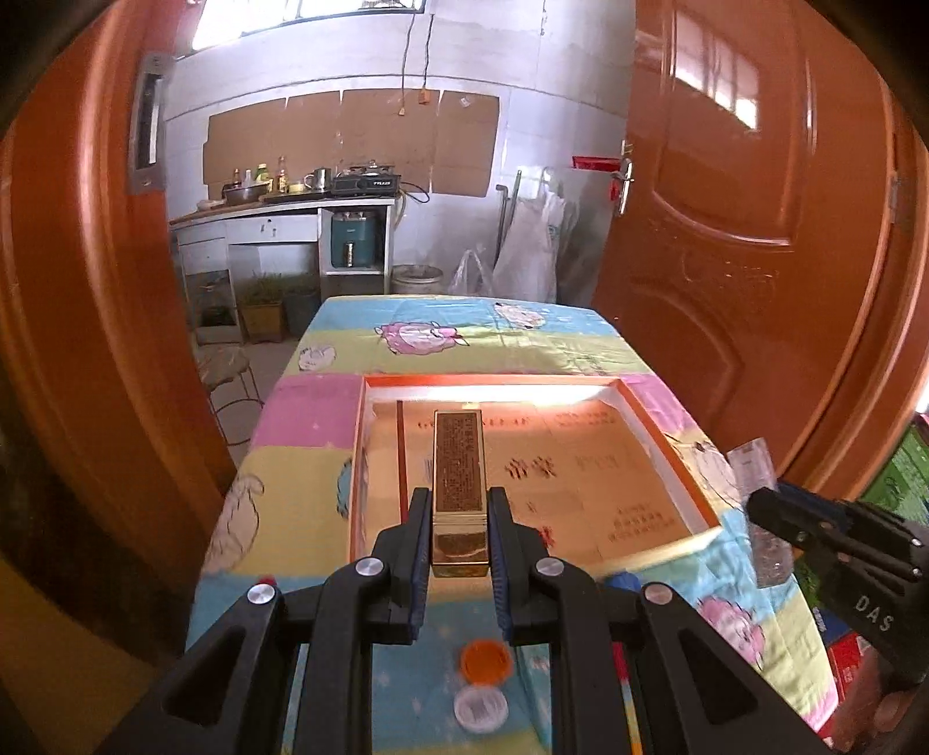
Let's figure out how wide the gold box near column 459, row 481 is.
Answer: 17 mm
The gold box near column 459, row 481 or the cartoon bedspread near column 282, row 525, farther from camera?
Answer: the cartoon bedspread
